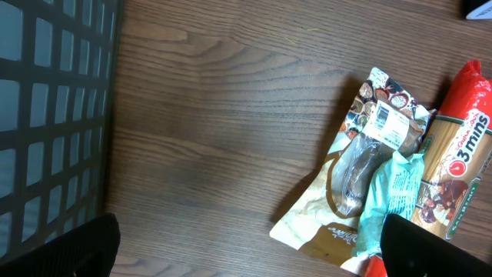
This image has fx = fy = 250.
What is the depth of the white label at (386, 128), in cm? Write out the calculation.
Physical span ≈ 3.7 cm
Edges: (380, 141), (396, 111)
Apparent span = sqrt((396 - 380)^2 + (141 - 111)^2) = 34 px
Depth = focal length * physical span / apparent span = 250 * 3.7 / 34 = 27.2 cm
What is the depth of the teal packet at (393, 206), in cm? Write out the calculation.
Physical span ≈ 5.2 cm
Edges: (366, 198), (413, 212)
Apparent span = sqrt((413 - 366)^2 + (212 - 198)^2) = 49 px
Depth = focal length * physical span / apparent span = 250 * 5.2 / 49 = 26.5 cm
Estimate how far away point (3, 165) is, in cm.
13.9
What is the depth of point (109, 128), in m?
0.294
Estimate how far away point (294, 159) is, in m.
0.310
